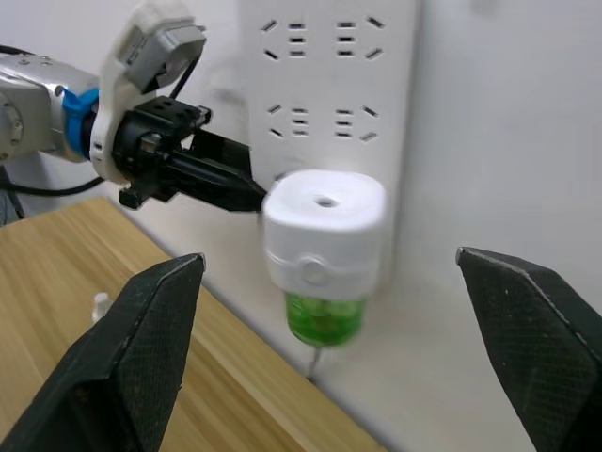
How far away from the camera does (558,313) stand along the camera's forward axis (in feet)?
0.214

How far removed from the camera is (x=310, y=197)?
0.165 m

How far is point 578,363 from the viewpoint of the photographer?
6.0cm

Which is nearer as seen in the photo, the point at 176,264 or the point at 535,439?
the point at 535,439

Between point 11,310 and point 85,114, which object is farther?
point 11,310

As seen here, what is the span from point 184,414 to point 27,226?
16.80 inches

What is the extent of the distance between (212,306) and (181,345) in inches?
15.53

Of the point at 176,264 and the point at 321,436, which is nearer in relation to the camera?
the point at 176,264

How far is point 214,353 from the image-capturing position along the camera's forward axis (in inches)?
16.22

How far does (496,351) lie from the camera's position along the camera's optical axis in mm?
85

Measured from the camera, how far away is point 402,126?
0.582ft

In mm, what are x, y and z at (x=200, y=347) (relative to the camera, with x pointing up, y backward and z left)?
(-141, -418, 114)

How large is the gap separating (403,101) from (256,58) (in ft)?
0.244

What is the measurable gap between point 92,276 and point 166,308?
48.7cm

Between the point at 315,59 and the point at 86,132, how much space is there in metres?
0.157

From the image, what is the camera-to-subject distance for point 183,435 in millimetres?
343

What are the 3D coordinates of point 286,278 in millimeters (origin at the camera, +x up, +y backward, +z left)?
(-23, -156, 6)

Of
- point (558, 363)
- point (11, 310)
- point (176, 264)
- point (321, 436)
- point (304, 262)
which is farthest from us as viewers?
point (11, 310)

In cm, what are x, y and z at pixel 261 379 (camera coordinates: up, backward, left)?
(-16.8, -39.3, 4.3)

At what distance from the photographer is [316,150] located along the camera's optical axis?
19.3cm

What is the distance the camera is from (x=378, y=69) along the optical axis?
167 millimetres

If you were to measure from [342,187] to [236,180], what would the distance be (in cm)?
6.7

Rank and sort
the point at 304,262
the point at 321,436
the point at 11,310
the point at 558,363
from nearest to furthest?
the point at 558,363, the point at 304,262, the point at 321,436, the point at 11,310
